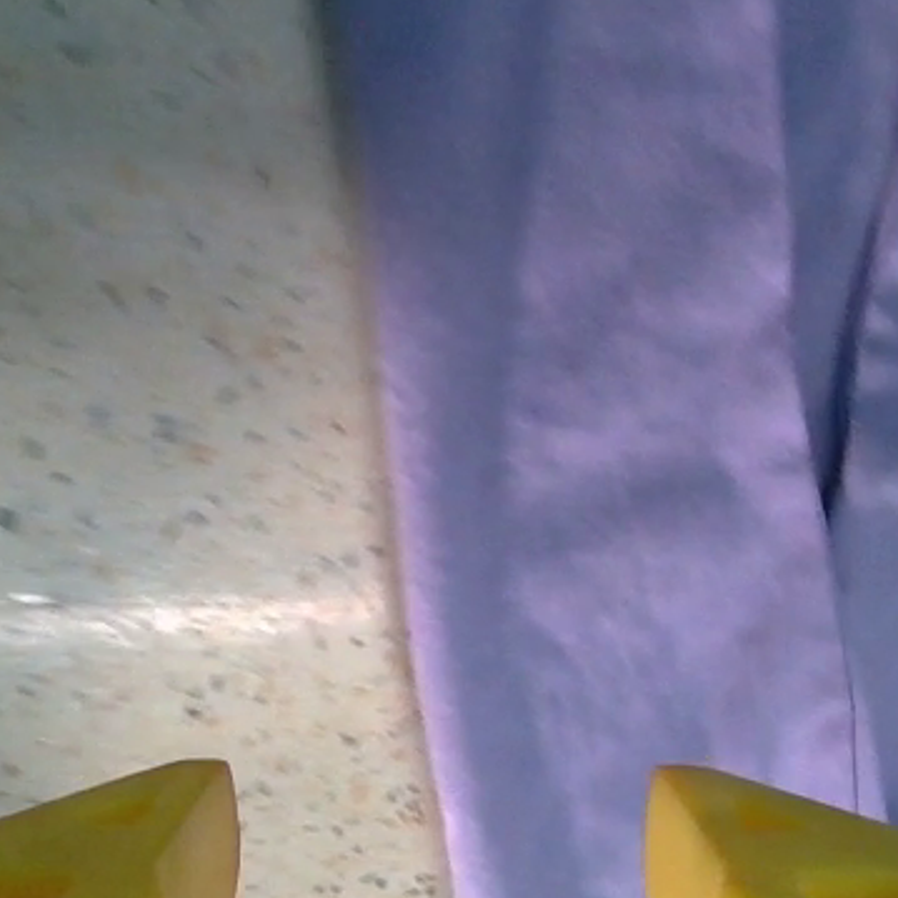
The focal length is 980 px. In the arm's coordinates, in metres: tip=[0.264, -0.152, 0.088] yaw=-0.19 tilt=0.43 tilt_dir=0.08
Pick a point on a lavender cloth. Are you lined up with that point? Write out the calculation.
Lavender cloth: at (794, 186)
Spot straight below the gripper: (248, 516)
Gap right in the picture ~ 0.103 m
Gap up in the picture ~ 0.048 m
Picture right, in the arm's axes = (cos(yaw), sin(yaw)) = (cos(-0.19), sin(-0.19)) = (0.982, -0.189)
Picture up, in the arm's axes = (-sin(yaw), cos(yaw)) = (0.189, 0.982)
Move = gap right * picture right + gap up * picture up = 0.103 * (0.982, -0.189) + 0.048 * (0.189, 0.982) = (0.110, 0.028) m
Target = tip + move = (0.264, -0.152) + (0.110, 0.028) = (0.374, -0.124) m
Distance to move = sqrt(0.110**2 + 0.028**2) = 0.114 m
Lined up (within 0.02 m)? 0.114 >= 0.02, so no
